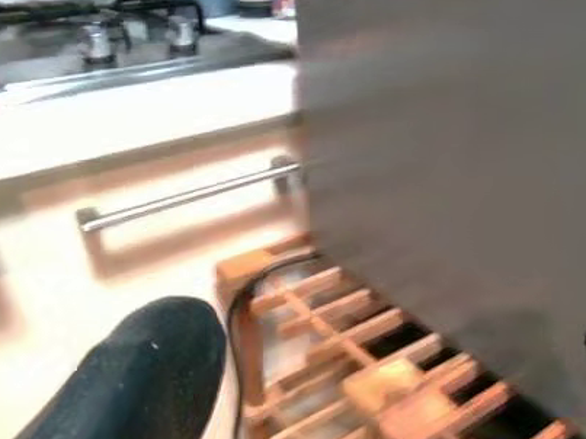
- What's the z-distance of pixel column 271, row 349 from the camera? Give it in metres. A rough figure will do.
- Roughly 0.62 metres
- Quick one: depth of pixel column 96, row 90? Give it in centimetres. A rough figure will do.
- Roughly 52 centimetres
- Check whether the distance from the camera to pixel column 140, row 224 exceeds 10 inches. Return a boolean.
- True
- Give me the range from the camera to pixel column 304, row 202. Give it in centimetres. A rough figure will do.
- Roughly 57 centimetres
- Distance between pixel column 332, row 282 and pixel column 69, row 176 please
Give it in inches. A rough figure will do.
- Roughly 10 inches
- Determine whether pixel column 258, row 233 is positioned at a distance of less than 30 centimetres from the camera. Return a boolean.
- False
